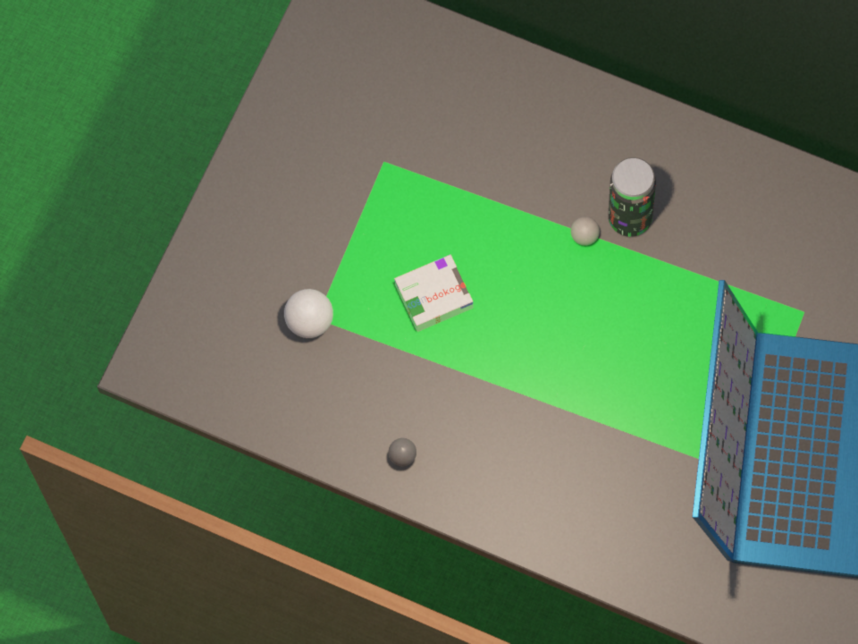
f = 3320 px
[request] In this image, is the ball at 402,452 over 2 m away from the camera?
[reply] yes
[request] How far away does the laptop at 778,447 sit from the point where this was shot? Tell me briefly.
[reply] It's about 4.46 m away.
[request] Tell me the distance from the camera to the box at 433,292. Tell me briefly.
[reply] That's 4.53 m.
[request] i need the depth for the spot at pixel 325,194
Tell me briefly.
[reply] Approximately 4.61 m.
[request] For this image, determine the depth of the spot at pixel 656,132. Tell me briefly.
[reply] It's 4.63 m away.
[request] distance camera the spot at pixel 724,471
Tell me briefly.
[reply] I'd estimate 4.36 m.
[request] Give the depth of the spot at pixel 731,512 relative to the camera. Tell me briefly.
[reply] Depth: 4.40 m.
[request] Depth of the spot at pixel 142,378 from the viewer? Tell me briefly.
[reply] It's roughly 4.53 m from the lens.
